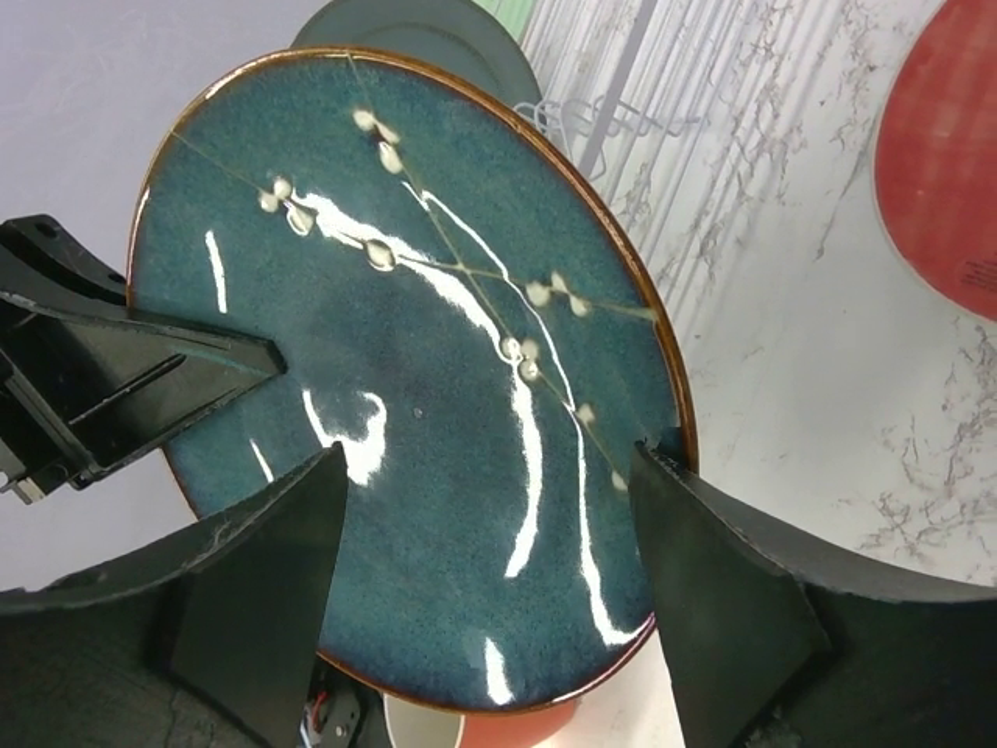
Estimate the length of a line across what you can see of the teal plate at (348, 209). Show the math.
Actual size ≈ 20.3 cm
Opposite edges: (182, 116), (647, 633)
Size in the image = √((647 − 182)² + (633 − 116)²) = 695 px
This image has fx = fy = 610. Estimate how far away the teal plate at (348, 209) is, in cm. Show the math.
Distance = focal length × actual size ÷ size in the image = 610 × 20.3 ÷ 695 = 17.8 cm
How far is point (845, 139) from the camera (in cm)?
33.5
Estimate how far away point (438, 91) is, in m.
0.146
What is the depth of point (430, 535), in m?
0.210
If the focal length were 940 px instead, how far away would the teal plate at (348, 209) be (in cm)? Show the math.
Distance = focal length × actual size ÷ size in the image = 940 × 20.3 ÷ 695 = 27.5 cm
